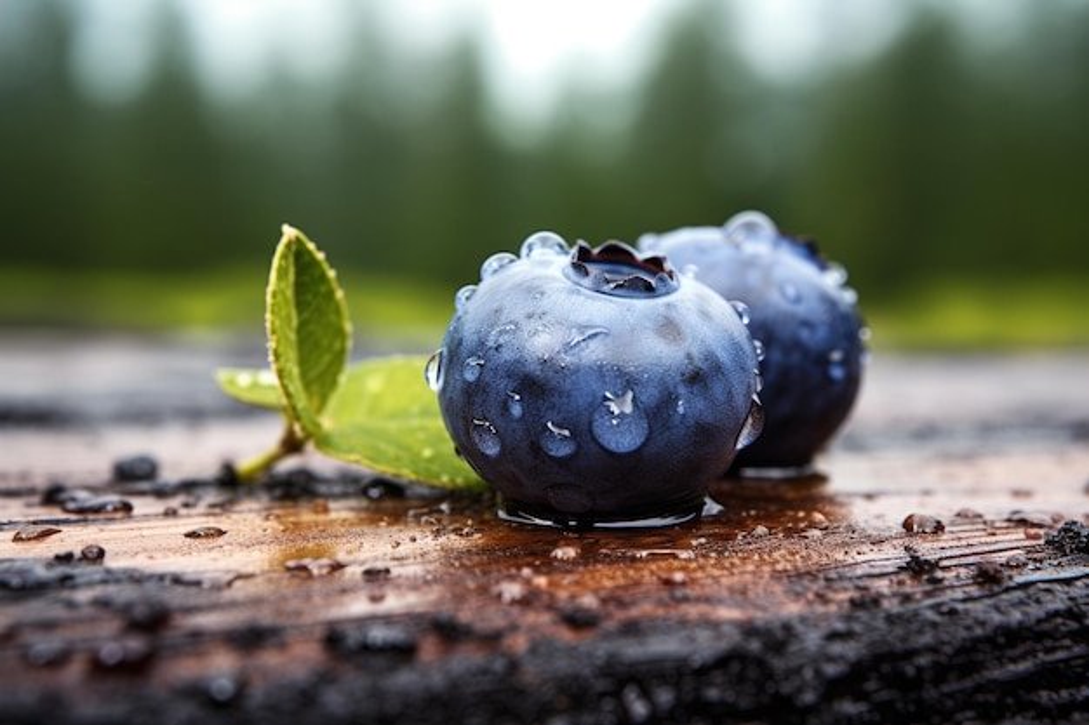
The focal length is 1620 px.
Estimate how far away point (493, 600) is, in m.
0.07
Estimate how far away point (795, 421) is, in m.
0.09
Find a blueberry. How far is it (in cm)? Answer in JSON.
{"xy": [595, 383], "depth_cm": 7.5}
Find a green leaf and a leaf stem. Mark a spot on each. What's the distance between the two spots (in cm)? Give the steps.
Green leaf: at (305, 327), depth ≈ 8.5 cm
Leaf stem: at (273, 454), depth ≈ 8.9 cm
Offset across the image ≈ 0.7 cm
Depth offset = 8.9 - 8.5 = 0.4 cm
Total distance = √(offset across the image² + depth offset²) = √(0.7² + 0.4²) = 0.8 cm
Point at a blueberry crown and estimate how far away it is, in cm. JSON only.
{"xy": [620, 272], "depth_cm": 7.9}
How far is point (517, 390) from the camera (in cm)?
7.6
